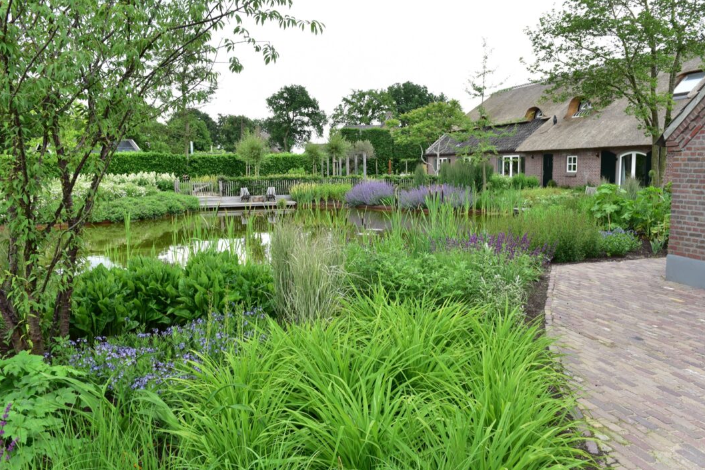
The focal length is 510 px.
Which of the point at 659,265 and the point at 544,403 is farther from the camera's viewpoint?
the point at 659,265

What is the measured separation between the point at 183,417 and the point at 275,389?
0.71 m

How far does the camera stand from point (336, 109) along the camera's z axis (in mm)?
66645

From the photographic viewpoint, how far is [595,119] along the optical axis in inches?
981

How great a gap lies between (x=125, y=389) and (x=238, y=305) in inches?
56.8

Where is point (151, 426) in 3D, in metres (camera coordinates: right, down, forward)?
(-0.95, 0.90, 2.40)

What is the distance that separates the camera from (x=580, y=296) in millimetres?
6171

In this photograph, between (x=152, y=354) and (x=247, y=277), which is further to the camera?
(x=247, y=277)

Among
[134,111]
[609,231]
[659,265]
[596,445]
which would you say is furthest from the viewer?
[609,231]

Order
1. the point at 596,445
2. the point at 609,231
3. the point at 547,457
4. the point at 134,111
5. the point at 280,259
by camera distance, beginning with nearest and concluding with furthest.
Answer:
the point at 547,457 < the point at 596,445 < the point at 134,111 < the point at 280,259 < the point at 609,231

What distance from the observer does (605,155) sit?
24415mm

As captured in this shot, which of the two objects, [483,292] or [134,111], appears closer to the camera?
[134,111]

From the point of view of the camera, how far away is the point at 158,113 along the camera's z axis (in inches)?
144

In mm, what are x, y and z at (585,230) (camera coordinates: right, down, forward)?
(4017, -80, 8812)

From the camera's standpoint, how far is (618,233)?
939cm

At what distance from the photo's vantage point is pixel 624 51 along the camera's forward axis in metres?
17.4

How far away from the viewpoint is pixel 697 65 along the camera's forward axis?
71.5 feet

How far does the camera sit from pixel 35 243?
3.23 meters

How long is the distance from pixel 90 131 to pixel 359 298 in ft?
7.36

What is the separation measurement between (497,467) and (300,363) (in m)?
1.20

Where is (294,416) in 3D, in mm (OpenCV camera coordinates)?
(-278, 868, 2438)

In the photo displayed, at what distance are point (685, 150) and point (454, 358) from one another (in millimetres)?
5548

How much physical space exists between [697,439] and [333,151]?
2946 centimetres
